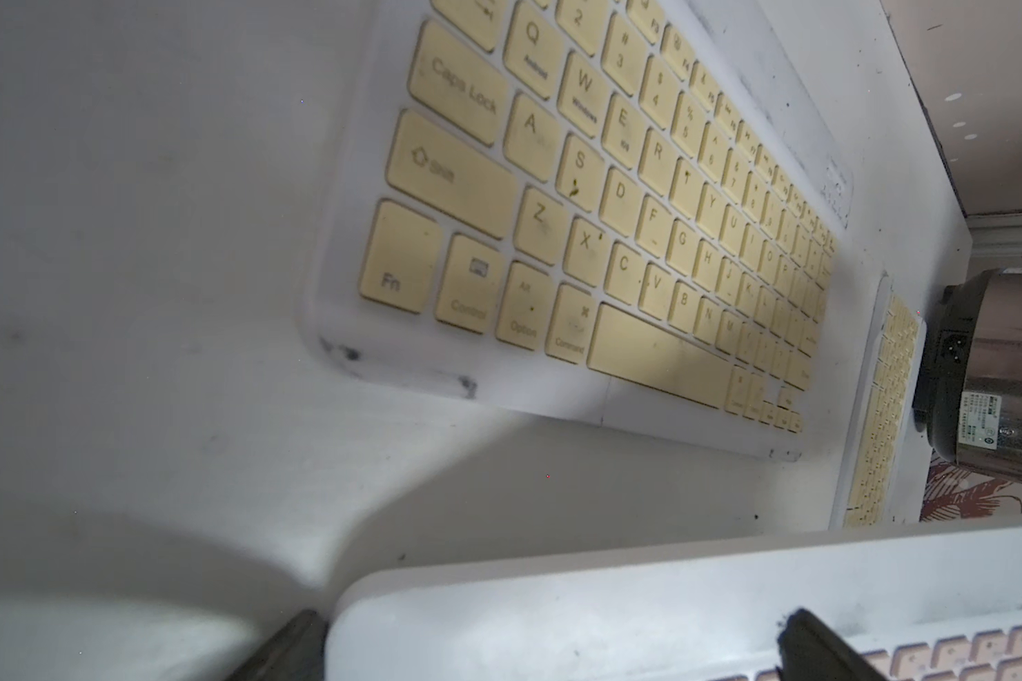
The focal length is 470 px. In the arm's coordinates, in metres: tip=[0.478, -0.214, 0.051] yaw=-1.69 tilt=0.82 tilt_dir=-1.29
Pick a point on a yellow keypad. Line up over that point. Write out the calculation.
Yellow keypad: pixel (611, 198)
Spot straight below the gripper: (530, 613)
Error right in the image ≈ 0.047 m
Error up in the image ≈ 0.087 m
Image right, in the arm's axes = (cos(yaw), sin(yaw)) = (cos(-1.69), sin(-1.69)) = (-0.119, -0.993)
Image up, in the arm's axes = (-sin(yaw), cos(yaw)) = (0.993, -0.119)
Move = error right * image right + error up * image up = 0.047 * (-0.119, -0.993) + 0.087 * (0.993, -0.119) = (0.081, -0.057) m
New position = tip + move = (0.478, -0.214) + (0.081, -0.057) = (0.559, -0.271) m
Length of the move = sqrt(0.081^2 + (-0.057)^2) = 0.099 m
Already lined up (within 0.02 m)? 0.099 >= 0.02, so no
